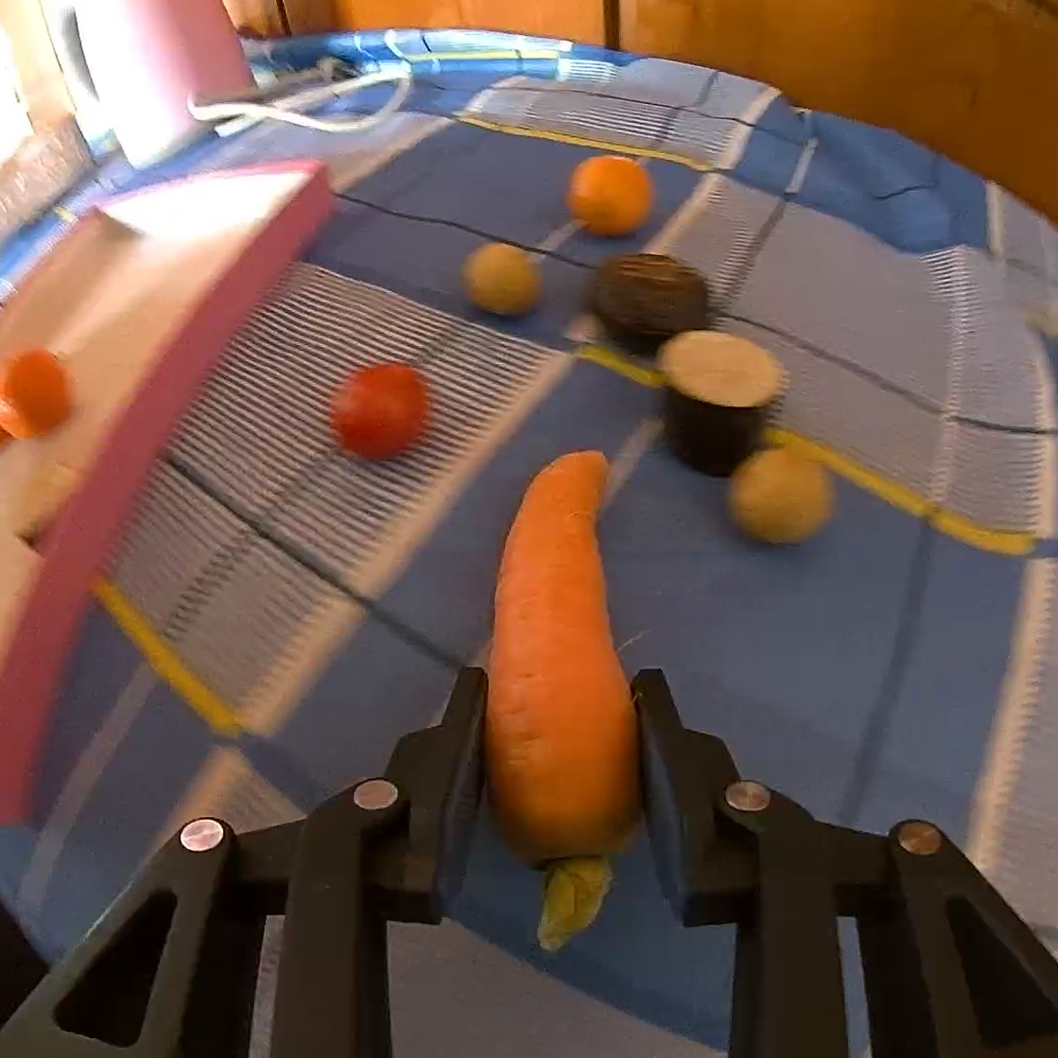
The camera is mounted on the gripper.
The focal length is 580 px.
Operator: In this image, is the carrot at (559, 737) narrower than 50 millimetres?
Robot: yes
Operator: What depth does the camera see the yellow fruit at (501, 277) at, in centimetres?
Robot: Its depth is about 19.1 centimetres.
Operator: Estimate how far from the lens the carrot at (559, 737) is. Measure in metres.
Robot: 0.097 metres, roughly.
